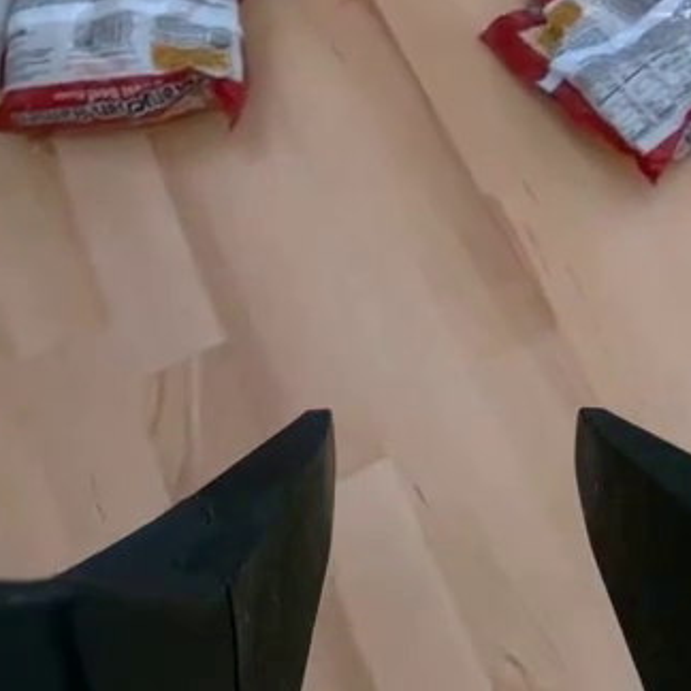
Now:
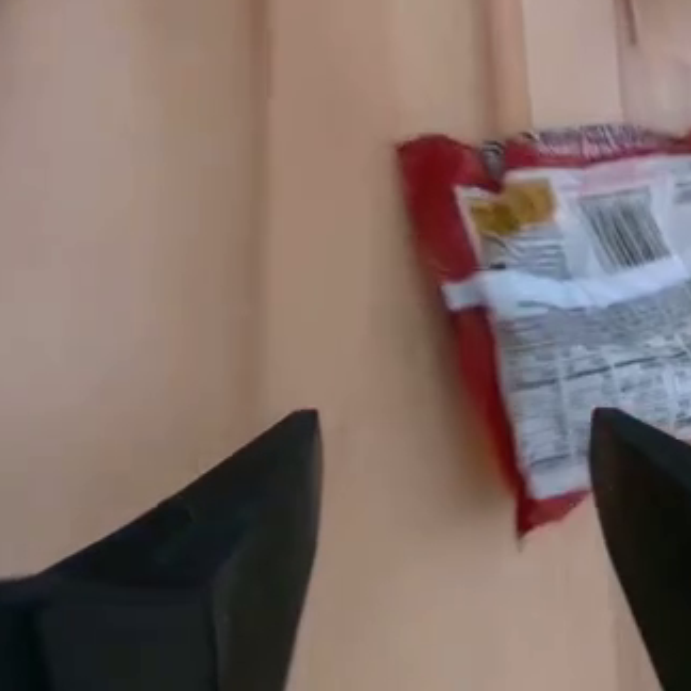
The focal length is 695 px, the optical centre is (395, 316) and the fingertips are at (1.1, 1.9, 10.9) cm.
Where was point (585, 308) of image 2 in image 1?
[625, 47]
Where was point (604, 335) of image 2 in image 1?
[642, 53]
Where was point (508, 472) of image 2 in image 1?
[622, 148]
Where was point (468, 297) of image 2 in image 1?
[553, 79]
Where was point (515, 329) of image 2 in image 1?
[582, 76]
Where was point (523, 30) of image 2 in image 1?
out of view
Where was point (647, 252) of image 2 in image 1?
out of view
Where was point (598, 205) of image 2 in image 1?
out of view
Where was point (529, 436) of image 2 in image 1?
[623, 123]
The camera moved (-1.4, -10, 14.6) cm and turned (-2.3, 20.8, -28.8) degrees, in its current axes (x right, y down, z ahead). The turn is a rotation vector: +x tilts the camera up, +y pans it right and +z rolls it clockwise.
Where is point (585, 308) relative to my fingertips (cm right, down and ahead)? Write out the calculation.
In image 1: (625, 47)
Lens distortion: small
Corrected for the turn = (625, 47) rotated by (2.3, -20.8, 28.8) degrees = (475, 114)
Parallax in y = 114 - 308 = -194 px
Pixels from centre = 114 - 316 = -202 px
Depth = (focal length · move down - pixels from centre · move ahead) / parallax = (695 · (-10) - (-202) · 14.6) / (-194) = (-6950 - (-2949.2)) / (-194) = -4000.8 / (-194) = 20.6 cm
Right of the camera = (x - centre x) · depth / focal length = (585 - 395) · 20.6 / 695 = 5.6 cm
Down from the camera = (y - centre y) · depth / focal length = (308 - 316) · 20.6 / 695 = -0.2 cm
Offset = (right, down, depth) - fingertips = (5.6, -0.2, 20.6) - (1.1, 1.9, 10.9) = (4.5, -2.1, 9.7) cm
Between the fingers? no
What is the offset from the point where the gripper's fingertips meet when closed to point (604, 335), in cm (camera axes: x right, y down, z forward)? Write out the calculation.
In image 1: (642, 53)
Lens distortion: small
Corrected for the turn = (642, 53) rotated by (2.3, -20.8, 28.8) degrees = (485, 127)
Parallax in y = 127 - 335 = -208 px
Pixels from centre = 127 - 316 = -189 px
Depth = (focal length · move down - pixels from centre · move ahead) / parallax = (695 · (-10) - (-189) · 14.6) / (-208) = (-6950 - (-2759.4)) / (-208) = -4190.6 / (-208) = 20.1 cm
Right of the camera = (x - centre x) · depth / focal length = (604 - 395) · 20.1 / 695 = 6.0 cm
Down from the camera = (y - centre y) · depth / focal length = (335 - 316) · 20.1 / 695 = 0.5 cm
Offset = (right, down, depth) - fingertips = (6.0, 0.5, 20.1) - (1.1, 1.9, 10.9) = (4.9, -1.4, 9.2) cm
Between the fingers? no
